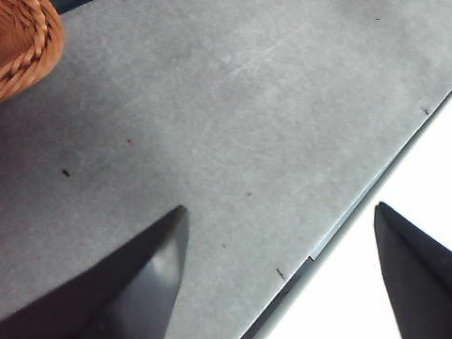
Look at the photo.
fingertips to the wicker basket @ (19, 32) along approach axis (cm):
14
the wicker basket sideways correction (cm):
left 15
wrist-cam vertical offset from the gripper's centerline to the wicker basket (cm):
up 3
